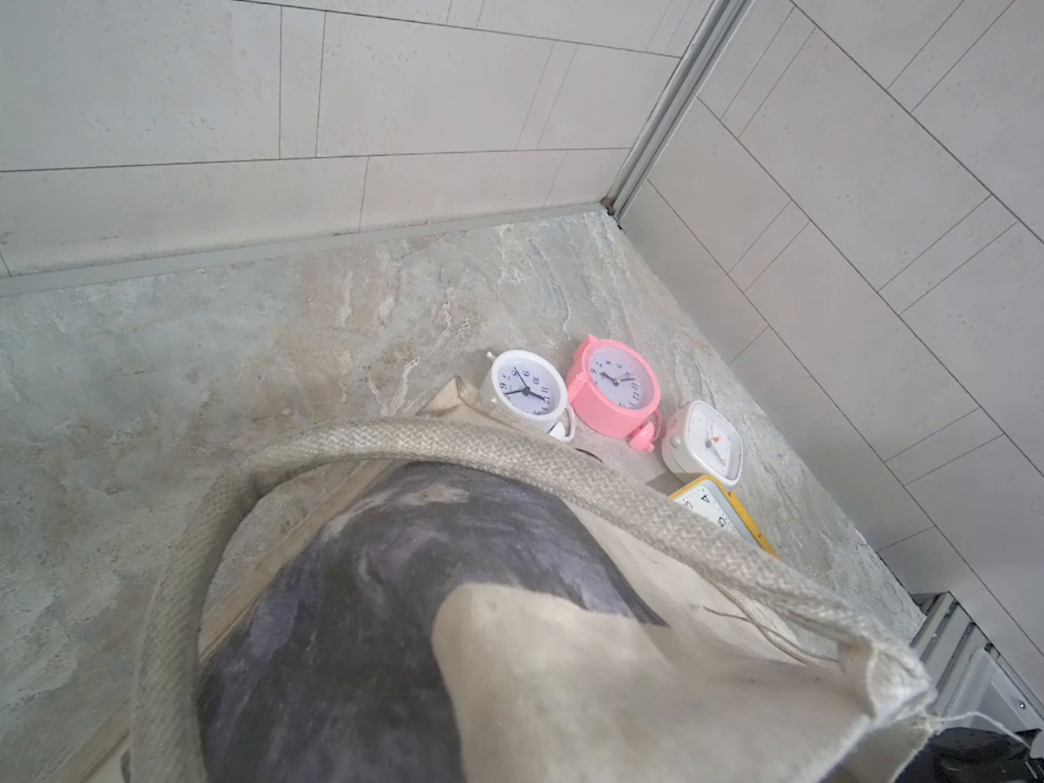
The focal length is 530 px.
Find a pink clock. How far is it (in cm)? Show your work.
Pixel: (610, 378)
Edges: (570, 371), (657, 408)
Apparent size = sqrt((657 - 570)^2 + (408 - 371)^2) = 95 px
Actual size: about 10.7 cm
Distance from the camera = focal length * actual size / apparent size = 530 * 10.7 / 95 = 59.7 cm
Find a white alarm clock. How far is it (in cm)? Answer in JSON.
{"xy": [699, 444], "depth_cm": 59.6}
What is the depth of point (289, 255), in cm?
53.8
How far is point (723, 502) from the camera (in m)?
0.60
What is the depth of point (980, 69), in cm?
52.4
